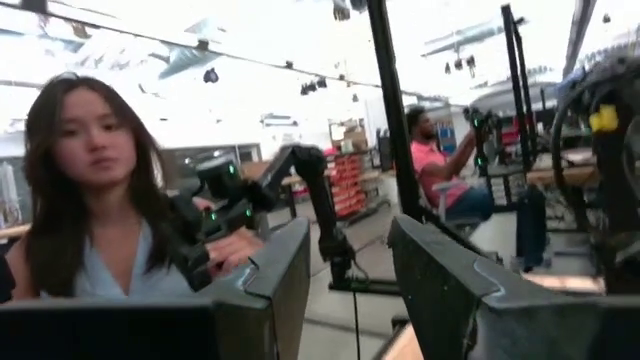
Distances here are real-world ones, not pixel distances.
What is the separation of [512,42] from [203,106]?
3.833 m

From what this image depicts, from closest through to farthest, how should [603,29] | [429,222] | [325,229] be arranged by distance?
[429,222] → [325,229] → [603,29]

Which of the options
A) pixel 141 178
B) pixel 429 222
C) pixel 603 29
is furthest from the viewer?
pixel 603 29

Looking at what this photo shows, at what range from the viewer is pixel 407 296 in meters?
0.090

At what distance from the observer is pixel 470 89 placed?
16.721 feet

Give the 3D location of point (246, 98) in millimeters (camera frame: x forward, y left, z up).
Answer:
(4837, 1067, 1181)

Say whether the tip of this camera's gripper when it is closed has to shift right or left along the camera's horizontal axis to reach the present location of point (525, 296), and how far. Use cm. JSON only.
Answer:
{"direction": "right", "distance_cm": 2.6}

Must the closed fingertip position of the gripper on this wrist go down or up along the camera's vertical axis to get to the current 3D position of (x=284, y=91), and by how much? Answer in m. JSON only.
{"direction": "up", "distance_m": 1.351}

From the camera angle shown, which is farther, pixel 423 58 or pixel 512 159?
pixel 423 58

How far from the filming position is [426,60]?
16.509ft

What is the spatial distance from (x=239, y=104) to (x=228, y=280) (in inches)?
196.76

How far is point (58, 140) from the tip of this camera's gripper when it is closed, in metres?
0.646

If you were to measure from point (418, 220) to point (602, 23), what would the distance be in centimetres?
541.4

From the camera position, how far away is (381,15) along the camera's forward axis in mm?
745

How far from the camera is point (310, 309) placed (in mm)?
2471

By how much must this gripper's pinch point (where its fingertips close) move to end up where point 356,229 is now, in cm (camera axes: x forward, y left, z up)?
(453.1, -53.2, -71.3)

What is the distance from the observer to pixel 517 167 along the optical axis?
6.960 feet

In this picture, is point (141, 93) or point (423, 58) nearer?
point (141, 93)

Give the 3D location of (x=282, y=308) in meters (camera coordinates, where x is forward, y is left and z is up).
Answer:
(0.064, 0.007, -0.026)

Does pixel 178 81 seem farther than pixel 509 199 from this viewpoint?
Yes

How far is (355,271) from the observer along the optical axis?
94.3 centimetres

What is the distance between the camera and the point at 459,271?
0.218 ft

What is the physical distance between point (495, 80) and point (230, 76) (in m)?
4.027

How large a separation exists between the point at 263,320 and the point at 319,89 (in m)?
5.327

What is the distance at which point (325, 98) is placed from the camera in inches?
205.31

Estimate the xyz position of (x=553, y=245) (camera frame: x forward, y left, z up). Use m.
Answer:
(2.971, -2.164, -0.621)

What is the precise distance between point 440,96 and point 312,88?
6.603 ft
